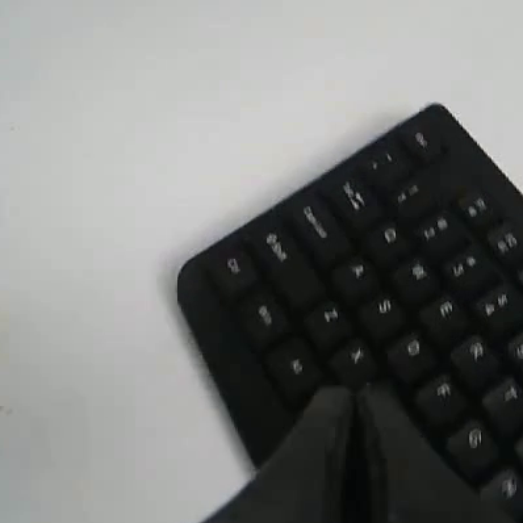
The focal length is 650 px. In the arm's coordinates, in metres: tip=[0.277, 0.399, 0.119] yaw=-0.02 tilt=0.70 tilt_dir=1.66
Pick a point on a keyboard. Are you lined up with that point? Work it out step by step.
Keyboard: pixel (408, 271)
Where the gripper would land if lowered straight down: (370, 492)
Gap right in the picture: about 0.014 m
Gap up in the picture: about 0.081 m
Picture right, in the arm's axes = (cos(yaw), sin(yaw)) = (cos(-0.02), sin(-0.02)) = (1.000, -0.020)
Picture up, in the arm's axes = (-sin(yaw), cos(yaw)) = (0.020, 1.000)
Move = gap right * picture right + gap up * picture up = 0.014 * (1.000, -0.020) + 0.081 * (0.020, 1.000) = (0.016, 0.081) m
New position = tip + move = (0.277, 0.399) + (0.016, 0.081) = (0.293, 0.480) m
Distance to move = sqrt(0.016^2 + 0.081^2) = 0.083 m
Lined up (within 0.02 m)? 0.083 >= 0.02, so no
